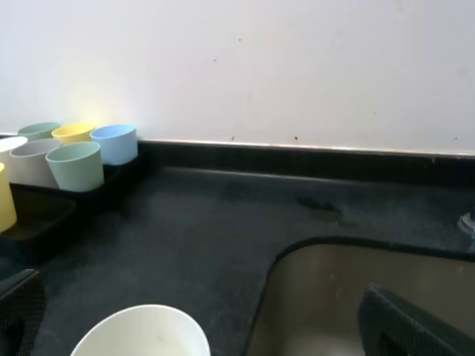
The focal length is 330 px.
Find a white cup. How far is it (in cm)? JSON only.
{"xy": [142, 331], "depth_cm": 18.6}
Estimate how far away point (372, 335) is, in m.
0.093
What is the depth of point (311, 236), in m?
0.365
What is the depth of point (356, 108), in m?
0.444
